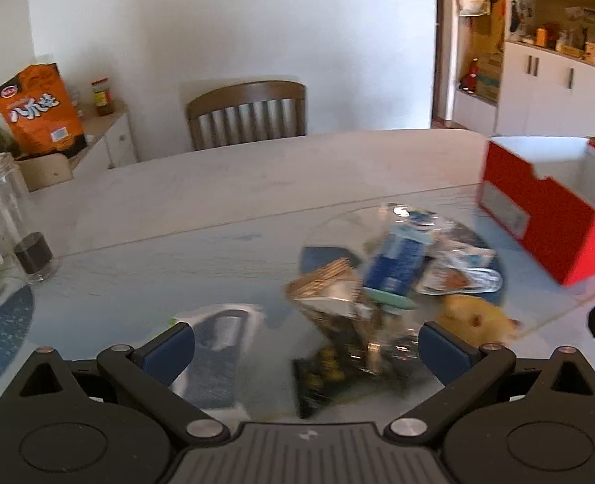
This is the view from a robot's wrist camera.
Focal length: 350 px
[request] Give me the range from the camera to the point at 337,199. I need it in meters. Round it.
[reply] Close to 0.49 m.
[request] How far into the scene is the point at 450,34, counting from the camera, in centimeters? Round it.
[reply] Its depth is about 216 cm.
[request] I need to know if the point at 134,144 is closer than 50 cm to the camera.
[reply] No.
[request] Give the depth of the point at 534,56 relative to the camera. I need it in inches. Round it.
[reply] I'd estimate 63 in.
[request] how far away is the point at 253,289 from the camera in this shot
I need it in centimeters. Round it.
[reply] It's about 36 cm away.
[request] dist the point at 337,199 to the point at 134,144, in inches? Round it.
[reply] Close to 37 in.
